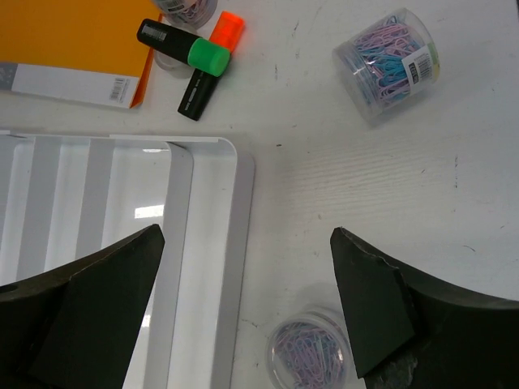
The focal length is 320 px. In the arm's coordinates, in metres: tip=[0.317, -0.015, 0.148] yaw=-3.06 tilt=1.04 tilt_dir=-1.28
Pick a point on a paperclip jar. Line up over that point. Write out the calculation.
Paperclip jar: at (312, 352)
Where the gripper would land: (304, 235)
Error right in the picture ≈ 0.014 m
Error up in the picture ≈ -0.080 m
Picture right, in the arm's axes = (cos(yaw), sin(yaw)) = (cos(-3.06), sin(-3.06)) = (-0.997, -0.082)
Picture up, in the arm's axes = (-sin(yaw), cos(yaw)) = (0.082, -0.997)
Move = error right · picture right + error up · picture up = 0.014 · (-0.997, -0.082) + (-0.080) · (0.082, -0.997) = (-0.021, 0.079) m
Target = tip + move = (0.317, -0.015) + (-0.021, 0.079) = (0.296, 0.064) m
Distance to move = √((-0.021)² + 0.079²) = 0.082 m
Lined up to begin with (within 0.02 m)? 0.082 ≥ 0.02, so no
